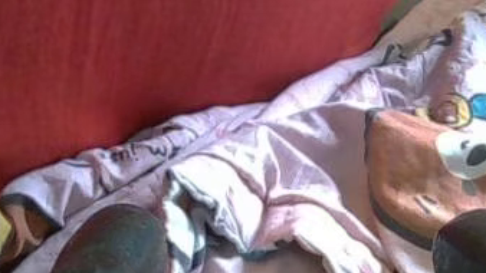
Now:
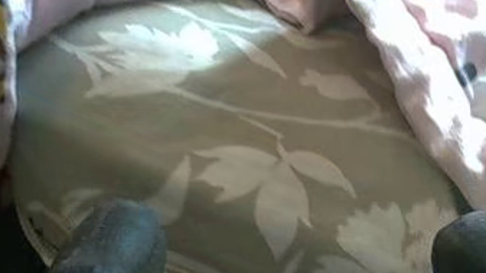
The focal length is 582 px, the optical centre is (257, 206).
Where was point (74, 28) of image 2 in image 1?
out of view
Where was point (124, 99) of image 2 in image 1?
out of view
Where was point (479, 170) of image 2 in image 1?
out of view
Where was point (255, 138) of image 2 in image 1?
out of view
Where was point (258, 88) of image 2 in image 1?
out of view
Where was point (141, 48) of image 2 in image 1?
out of view
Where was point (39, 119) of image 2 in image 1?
out of view
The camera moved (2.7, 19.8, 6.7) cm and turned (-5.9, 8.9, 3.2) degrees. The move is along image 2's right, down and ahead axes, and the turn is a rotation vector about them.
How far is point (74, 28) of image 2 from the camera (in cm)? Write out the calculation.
In image 1: out of view, so can't triangulate
Estimated depth ≈ 36.0 cm
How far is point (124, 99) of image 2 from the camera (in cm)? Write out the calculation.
In image 1: out of view, so can't triangulate
Estimated depth ≈ 34.2 cm
